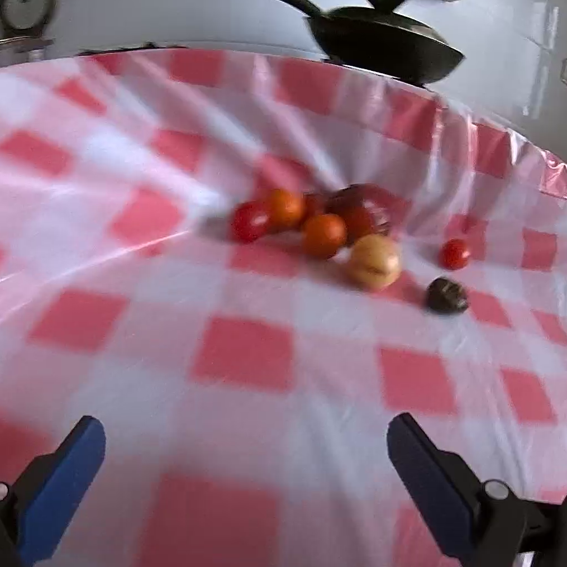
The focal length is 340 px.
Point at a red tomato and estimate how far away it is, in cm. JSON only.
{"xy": [249, 220], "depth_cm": 28.4}
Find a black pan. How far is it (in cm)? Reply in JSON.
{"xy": [417, 56], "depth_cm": 37.2}
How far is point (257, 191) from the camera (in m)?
0.328
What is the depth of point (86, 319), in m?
0.207
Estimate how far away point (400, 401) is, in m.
0.186
